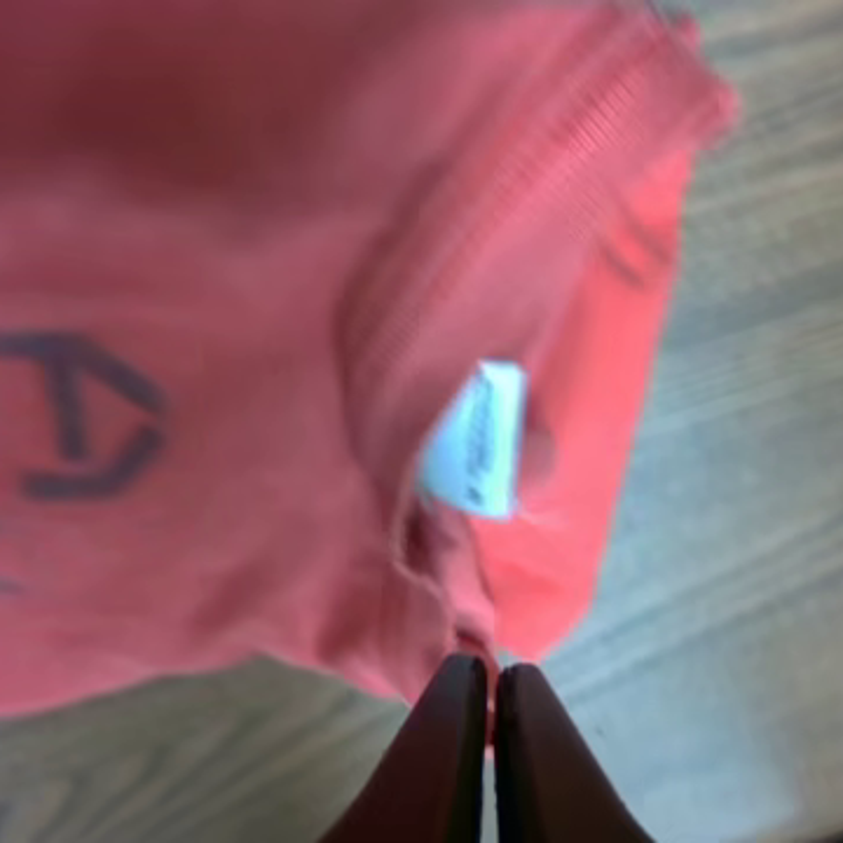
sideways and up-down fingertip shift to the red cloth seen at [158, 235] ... 6 cm left, 4 cm up
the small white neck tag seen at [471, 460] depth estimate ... 15 cm
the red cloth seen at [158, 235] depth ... 13 cm
